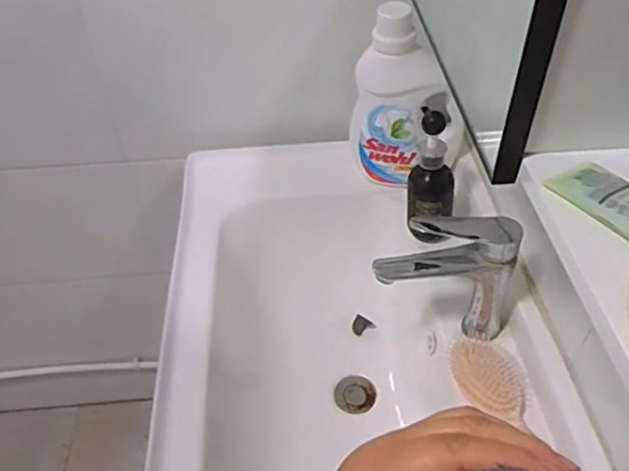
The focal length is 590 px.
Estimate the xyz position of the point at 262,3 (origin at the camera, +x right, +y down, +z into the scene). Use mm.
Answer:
(-75, -337, 861)

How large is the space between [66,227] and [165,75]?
0.407m

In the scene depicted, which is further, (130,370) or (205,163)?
(130,370)

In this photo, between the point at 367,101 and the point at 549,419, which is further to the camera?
the point at 367,101

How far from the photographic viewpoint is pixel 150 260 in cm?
119.7

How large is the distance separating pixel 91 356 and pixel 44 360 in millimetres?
105

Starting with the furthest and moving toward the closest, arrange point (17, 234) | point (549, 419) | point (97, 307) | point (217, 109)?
point (97, 307)
point (17, 234)
point (217, 109)
point (549, 419)

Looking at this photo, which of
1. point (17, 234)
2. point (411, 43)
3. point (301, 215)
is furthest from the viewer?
point (17, 234)

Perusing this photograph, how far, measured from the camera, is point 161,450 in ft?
2.078

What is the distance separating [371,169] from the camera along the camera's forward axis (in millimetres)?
917

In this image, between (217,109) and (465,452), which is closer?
(465,452)

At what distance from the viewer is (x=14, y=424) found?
1.403 metres

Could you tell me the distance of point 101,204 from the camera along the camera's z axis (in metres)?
1.103

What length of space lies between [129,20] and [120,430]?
948 mm

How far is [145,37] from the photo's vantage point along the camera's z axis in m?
0.856

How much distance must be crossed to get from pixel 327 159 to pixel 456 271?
339 millimetres

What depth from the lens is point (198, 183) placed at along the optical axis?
0.914m

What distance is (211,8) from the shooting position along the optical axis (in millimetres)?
844

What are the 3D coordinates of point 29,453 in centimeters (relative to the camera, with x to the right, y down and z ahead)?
(-65.9, 50.5, 136.4)

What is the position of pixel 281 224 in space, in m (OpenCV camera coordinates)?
(-0.049, -0.017, 0.880)

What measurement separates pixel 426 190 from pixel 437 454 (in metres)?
0.576

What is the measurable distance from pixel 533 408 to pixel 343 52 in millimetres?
599

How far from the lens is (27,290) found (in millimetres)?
1225
